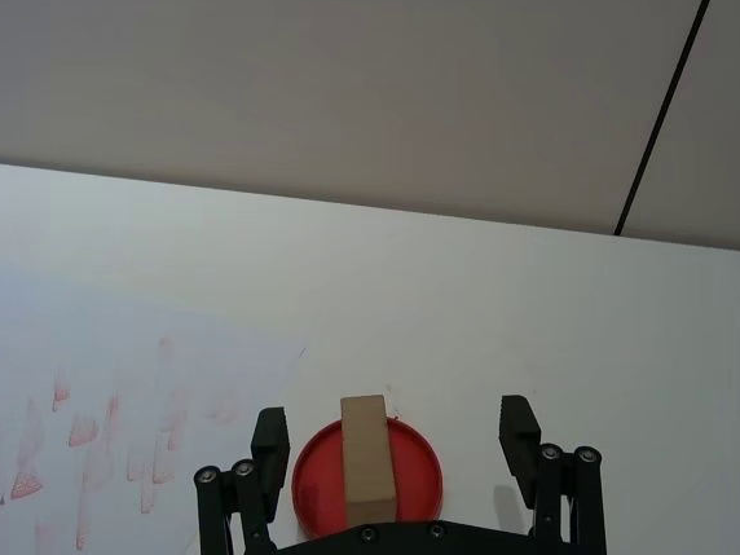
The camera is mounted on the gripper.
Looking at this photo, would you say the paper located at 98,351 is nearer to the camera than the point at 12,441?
No.
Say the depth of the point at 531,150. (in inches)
13.5in.
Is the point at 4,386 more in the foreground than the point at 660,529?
No.
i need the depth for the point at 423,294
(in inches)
12.6in.
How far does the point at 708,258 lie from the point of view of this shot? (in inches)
13.4in.
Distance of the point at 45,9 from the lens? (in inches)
14.1in.
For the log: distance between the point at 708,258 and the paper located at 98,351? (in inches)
15.3in.
